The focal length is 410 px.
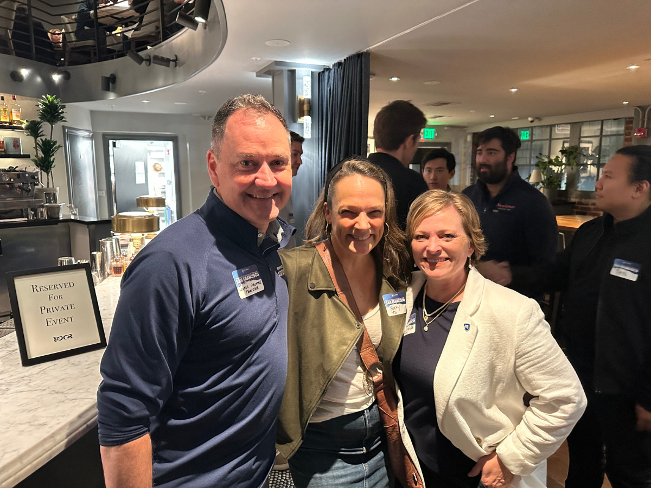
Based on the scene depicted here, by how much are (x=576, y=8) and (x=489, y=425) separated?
8.92ft

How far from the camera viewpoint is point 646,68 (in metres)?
2.15

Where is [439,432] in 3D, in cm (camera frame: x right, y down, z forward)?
(39, 65, 141)

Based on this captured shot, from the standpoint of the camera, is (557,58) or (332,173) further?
(557,58)

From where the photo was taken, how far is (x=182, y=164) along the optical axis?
10211 millimetres

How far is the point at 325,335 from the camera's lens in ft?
4.44

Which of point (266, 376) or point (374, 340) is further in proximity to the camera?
point (374, 340)

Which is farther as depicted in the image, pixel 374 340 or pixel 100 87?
pixel 100 87

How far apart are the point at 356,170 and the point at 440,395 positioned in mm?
805

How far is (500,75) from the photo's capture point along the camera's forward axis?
12.8ft

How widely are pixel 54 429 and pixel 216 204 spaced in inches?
27.1

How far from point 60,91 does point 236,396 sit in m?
8.68

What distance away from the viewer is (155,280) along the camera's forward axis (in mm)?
946

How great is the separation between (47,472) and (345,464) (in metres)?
0.92

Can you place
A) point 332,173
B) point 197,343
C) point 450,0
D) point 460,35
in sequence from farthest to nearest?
point 460,35
point 450,0
point 332,173
point 197,343

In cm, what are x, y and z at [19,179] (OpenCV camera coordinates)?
(-432, -92, 579)

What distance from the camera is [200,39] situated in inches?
199

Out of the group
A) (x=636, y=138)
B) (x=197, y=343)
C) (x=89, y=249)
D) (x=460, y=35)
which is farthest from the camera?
(x=89, y=249)

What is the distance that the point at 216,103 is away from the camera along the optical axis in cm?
816

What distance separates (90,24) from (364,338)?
8888 mm

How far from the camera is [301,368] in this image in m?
1.36

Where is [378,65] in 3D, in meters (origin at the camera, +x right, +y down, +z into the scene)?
(0.60, -1.99, 4.57)

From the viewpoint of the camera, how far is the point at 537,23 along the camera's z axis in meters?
2.97
